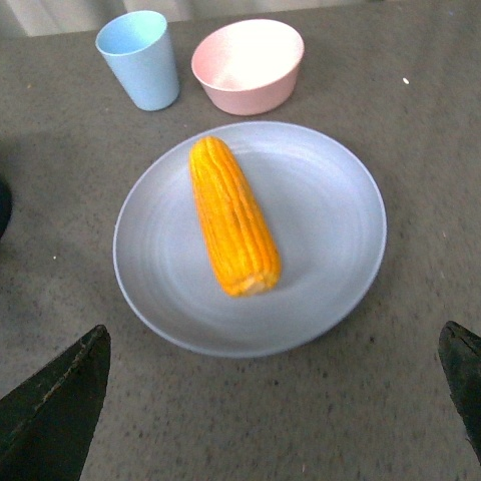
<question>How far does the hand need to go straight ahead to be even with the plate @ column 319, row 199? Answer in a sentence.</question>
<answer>That'd be 25.1 centimetres.</answer>
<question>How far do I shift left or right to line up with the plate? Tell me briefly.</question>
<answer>6.1 centimetres right or so.</answer>
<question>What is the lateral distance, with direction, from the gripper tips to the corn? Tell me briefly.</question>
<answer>1.0 centimetres left or so.</answer>
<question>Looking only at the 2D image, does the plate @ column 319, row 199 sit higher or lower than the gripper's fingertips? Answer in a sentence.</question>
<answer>The plate @ column 319, row 199 is higher in the 2D image.</answer>
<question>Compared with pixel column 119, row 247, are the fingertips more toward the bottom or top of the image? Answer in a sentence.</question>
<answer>The fingertips are nearer the bottom of the image than pixel column 119, row 247.</answer>
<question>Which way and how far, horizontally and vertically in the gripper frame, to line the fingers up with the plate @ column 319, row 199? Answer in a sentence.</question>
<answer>It's 6.1 centimetres right and 7.3 centimetres down in the gripper's frame.</answer>
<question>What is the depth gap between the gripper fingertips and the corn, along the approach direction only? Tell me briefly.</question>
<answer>About 17.9 centimetres.</answer>
